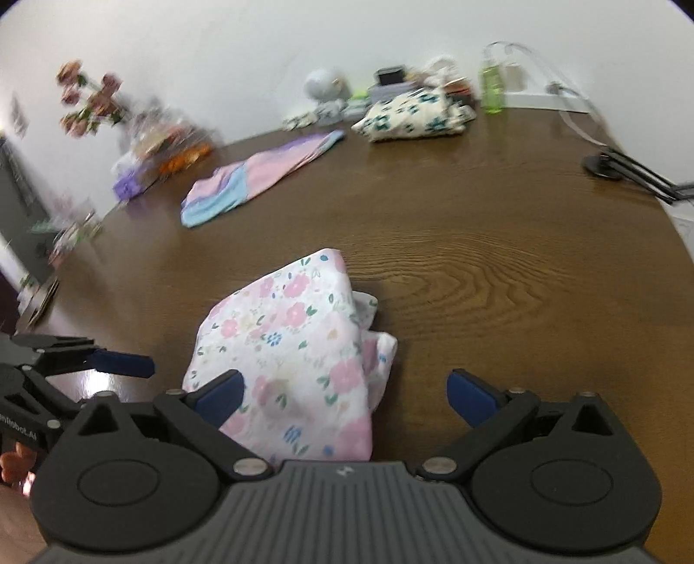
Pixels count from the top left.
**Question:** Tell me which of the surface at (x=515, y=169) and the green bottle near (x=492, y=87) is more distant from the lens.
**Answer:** The green bottle near (x=492, y=87)

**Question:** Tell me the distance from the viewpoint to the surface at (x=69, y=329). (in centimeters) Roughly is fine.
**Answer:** 40 centimeters

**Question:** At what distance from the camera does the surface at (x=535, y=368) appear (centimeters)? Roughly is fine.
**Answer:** 17 centimeters

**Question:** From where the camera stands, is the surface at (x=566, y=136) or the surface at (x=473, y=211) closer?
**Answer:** The surface at (x=473, y=211)

